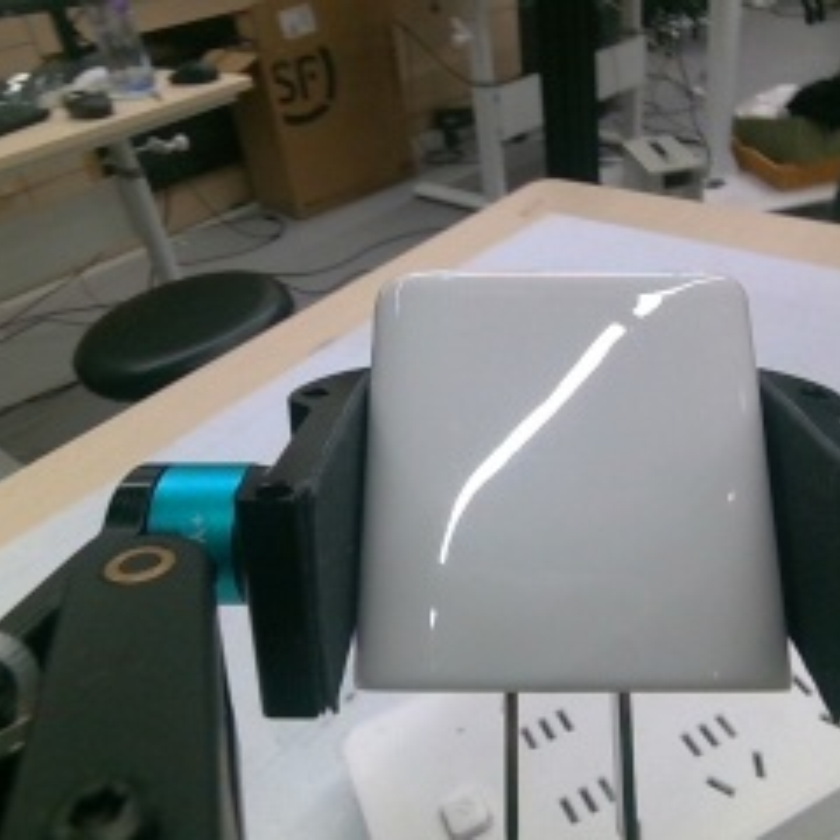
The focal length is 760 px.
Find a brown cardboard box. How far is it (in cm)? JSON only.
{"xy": [323, 124], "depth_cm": 253.6}
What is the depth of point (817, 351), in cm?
44.0
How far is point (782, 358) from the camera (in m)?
0.439
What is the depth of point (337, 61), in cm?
248.5
